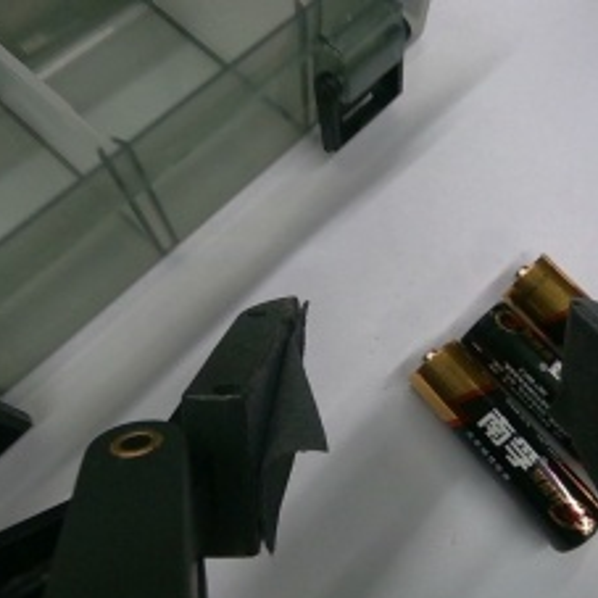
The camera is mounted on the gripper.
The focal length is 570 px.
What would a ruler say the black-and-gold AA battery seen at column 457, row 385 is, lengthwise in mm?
48 millimeters
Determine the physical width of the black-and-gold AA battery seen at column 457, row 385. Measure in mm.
12 millimeters
